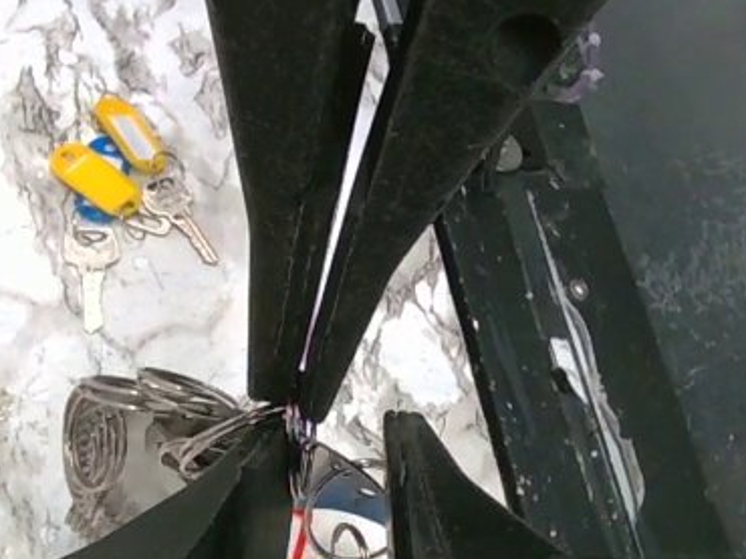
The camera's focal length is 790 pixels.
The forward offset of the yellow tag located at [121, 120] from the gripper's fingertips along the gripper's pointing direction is 25.4 centimetres.
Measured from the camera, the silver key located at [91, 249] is 36.8 centimetres away.
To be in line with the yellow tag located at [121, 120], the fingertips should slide 11.9 centimetres left.
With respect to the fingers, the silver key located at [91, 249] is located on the left.
